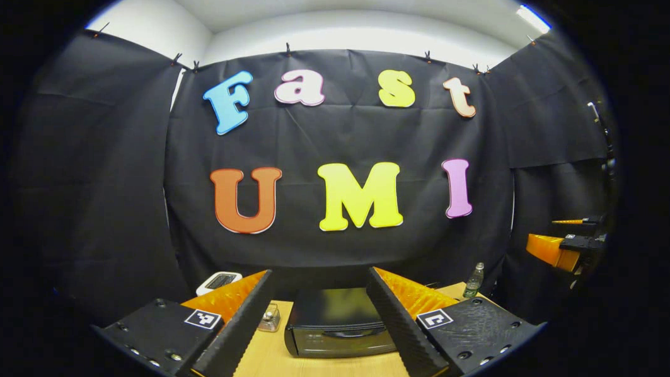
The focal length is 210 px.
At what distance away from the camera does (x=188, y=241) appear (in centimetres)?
69.1

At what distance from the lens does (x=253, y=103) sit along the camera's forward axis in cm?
75.9

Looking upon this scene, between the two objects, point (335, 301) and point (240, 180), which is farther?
point (240, 180)

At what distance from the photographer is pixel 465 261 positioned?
0.80 metres

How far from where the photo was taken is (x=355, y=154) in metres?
0.79

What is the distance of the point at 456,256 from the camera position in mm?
794

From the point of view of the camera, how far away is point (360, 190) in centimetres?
77.0

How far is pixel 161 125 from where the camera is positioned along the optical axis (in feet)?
1.93

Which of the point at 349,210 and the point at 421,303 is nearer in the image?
the point at 421,303

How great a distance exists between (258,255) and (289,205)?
0.870 ft

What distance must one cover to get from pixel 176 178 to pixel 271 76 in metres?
0.68

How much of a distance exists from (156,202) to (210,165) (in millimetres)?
313

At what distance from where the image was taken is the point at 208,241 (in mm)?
698

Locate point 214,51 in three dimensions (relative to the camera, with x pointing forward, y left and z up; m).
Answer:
(1.077, 0.997, 1.326)

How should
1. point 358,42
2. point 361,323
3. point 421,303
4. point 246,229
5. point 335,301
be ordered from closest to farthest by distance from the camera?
point 421,303 → point 361,323 → point 335,301 → point 246,229 → point 358,42

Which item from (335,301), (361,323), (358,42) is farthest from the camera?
(358,42)

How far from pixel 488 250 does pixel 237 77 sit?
1.65 m

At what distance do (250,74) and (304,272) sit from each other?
104.4 centimetres

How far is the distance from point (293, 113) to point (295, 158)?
0.22 meters

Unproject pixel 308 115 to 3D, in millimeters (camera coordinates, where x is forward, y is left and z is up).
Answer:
(775, 106, 344)

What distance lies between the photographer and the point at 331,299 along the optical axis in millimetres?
475

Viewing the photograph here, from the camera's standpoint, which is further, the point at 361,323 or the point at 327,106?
the point at 327,106

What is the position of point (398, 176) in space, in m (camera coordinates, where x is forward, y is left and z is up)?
(0.784, -0.255, 0.056)
